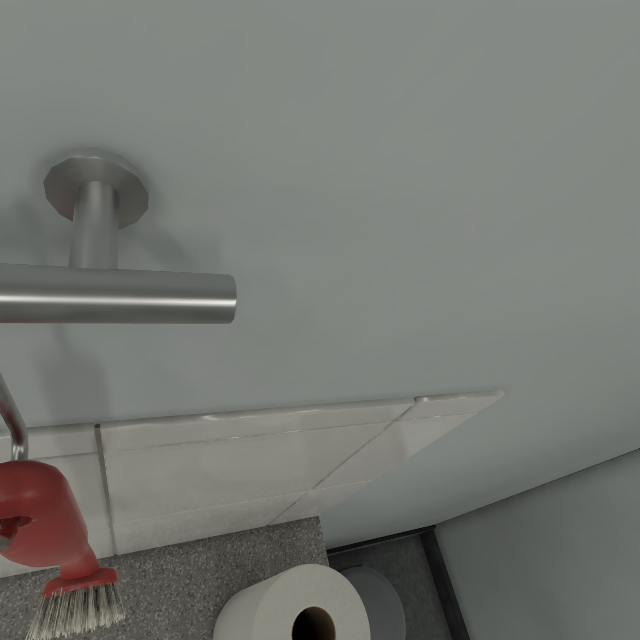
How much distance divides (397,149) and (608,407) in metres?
0.515

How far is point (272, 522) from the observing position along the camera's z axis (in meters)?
0.620

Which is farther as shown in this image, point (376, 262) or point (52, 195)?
point (376, 262)

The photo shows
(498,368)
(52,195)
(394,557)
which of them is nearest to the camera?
(52,195)

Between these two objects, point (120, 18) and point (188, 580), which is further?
point (188, 580)

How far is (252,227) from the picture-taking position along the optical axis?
13.5 centimetres

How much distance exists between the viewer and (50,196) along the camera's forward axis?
0.105 meters

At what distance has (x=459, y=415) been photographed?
0.360 meters

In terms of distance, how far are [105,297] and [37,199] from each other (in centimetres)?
4.5

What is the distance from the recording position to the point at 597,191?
0.159m

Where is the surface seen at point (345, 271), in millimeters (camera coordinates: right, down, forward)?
(10, -19, 165)

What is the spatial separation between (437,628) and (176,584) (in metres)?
1.324

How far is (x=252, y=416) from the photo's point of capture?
25.8 cm

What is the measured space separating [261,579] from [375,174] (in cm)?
62.7

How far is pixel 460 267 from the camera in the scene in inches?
7.13

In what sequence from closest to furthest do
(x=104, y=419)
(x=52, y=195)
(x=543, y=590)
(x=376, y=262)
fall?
1. (x=52, y=195)
2. (x=376, y=262)
3. (x=104, y=419)
4. (x=543, y=590)

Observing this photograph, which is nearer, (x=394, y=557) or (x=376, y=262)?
(x=376, y=262)

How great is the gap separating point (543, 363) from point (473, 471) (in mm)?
437

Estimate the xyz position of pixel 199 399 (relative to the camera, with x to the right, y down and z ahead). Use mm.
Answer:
(-65, 43, 232)

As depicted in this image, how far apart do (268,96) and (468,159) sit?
6.5cm

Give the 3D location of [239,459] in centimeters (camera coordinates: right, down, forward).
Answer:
(-6.1, 10.5, 32.3)

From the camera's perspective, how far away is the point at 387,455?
42.4 cm

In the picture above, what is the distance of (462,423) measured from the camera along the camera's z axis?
407 millimetres
